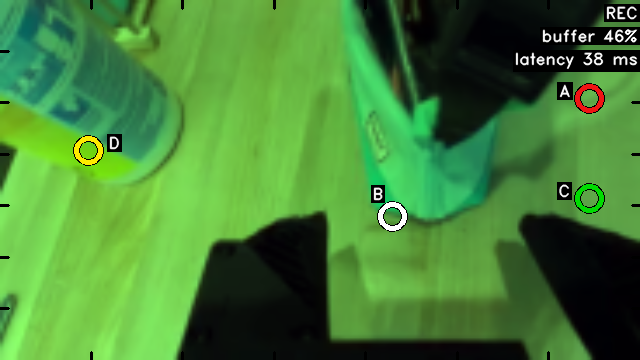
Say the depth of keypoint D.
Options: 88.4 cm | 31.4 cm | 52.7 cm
31.4 cm

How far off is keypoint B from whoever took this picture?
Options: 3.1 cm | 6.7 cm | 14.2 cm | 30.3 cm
30.3 cm

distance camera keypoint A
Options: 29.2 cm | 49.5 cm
29.2 cm

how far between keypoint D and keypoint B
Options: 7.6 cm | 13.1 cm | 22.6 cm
22.6 cm

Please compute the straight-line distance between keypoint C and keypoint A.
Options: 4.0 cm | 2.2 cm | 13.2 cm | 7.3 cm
7.3 cm

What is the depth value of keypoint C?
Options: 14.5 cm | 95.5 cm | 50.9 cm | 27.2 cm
27.2 cm

